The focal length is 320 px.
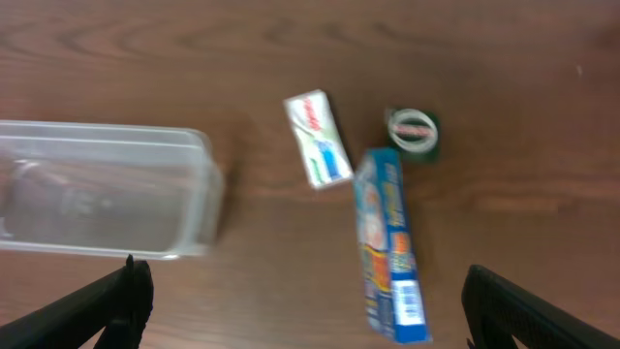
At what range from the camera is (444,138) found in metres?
0.42

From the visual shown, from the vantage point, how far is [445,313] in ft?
1.14

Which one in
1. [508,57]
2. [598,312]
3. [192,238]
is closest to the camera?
[192,238]

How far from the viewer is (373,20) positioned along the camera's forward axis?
1.592ft

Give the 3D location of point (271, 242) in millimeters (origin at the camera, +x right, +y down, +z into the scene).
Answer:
(-43, 85, 384)

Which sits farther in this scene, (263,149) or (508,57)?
(508,57)

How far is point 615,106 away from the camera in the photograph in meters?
0.42

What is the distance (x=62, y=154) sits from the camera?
16.14 inches

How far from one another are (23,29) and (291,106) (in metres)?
0.47

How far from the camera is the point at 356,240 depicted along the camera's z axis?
37.9 cm

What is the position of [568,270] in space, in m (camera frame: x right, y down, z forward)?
(0.300, 0.112, 0.357)

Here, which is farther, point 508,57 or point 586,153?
point 508,57

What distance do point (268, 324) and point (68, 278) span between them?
25.4 centimetres

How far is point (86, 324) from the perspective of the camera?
2.67 inches

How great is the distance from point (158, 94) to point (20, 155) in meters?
0.20

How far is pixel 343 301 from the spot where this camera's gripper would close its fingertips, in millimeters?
289

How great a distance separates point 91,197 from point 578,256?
60.7 centimetres

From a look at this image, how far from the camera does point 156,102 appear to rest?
0.45 meters

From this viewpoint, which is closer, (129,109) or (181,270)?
(181,270)

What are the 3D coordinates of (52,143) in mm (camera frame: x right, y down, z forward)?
(-298, -34, 365)

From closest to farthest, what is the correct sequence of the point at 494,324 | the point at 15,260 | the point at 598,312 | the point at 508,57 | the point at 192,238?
the point at 494,324 < the point at 192,238 < the point at 598,312 < the point at 15,260 < the point at 508,57

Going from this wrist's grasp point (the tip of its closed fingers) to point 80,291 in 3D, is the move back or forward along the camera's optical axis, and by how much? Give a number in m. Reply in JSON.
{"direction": "back", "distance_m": 0.023}

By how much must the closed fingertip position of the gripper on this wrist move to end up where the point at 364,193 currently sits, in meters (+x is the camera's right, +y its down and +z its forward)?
(0.063, -0.013, 0.251)

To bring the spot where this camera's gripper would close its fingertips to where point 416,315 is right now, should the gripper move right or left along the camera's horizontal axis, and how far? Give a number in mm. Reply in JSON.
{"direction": "right", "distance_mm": 88}

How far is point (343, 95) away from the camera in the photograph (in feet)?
1.46

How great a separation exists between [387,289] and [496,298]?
21.0 cm

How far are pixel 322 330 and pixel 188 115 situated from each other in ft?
1.08
